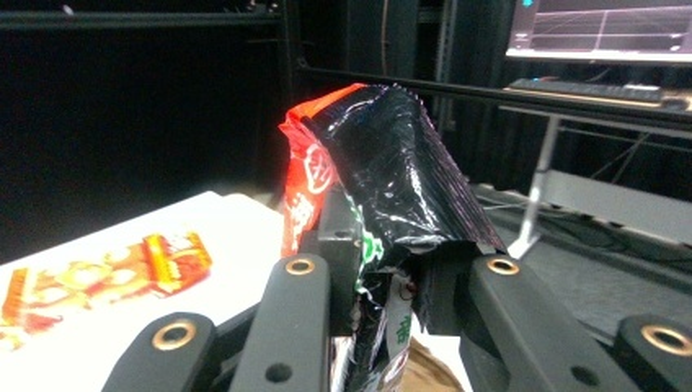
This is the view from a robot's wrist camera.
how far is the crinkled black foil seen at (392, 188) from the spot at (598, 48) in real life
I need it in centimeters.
Roughly 157.1 cm

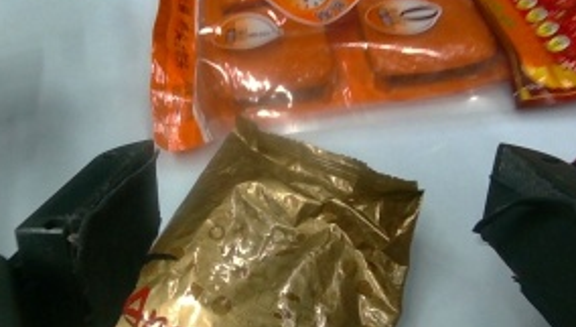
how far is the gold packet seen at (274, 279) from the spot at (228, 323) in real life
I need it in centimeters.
Roughly 2.0 cm

